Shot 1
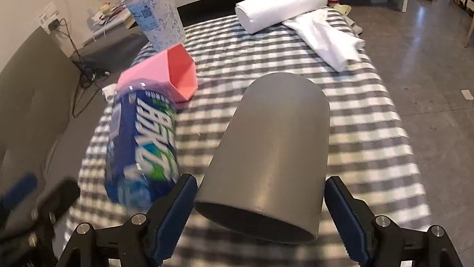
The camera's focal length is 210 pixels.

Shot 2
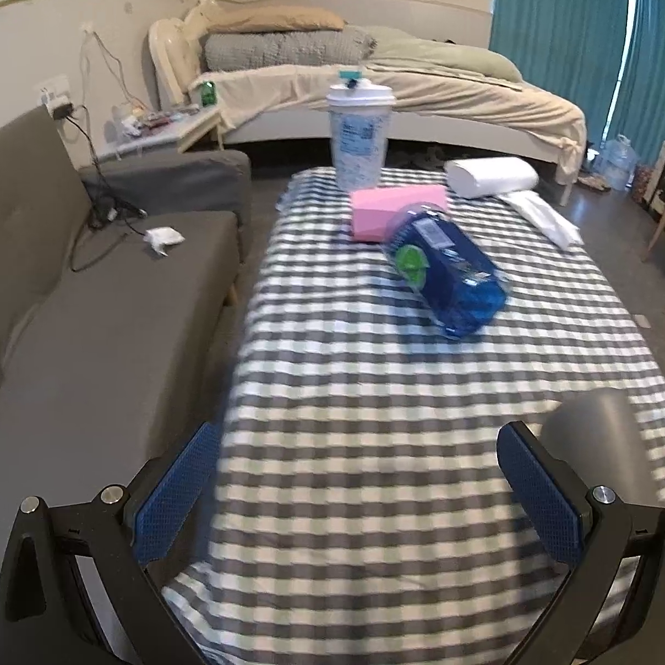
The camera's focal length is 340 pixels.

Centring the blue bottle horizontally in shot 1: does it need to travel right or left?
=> right
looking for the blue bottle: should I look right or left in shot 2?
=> right
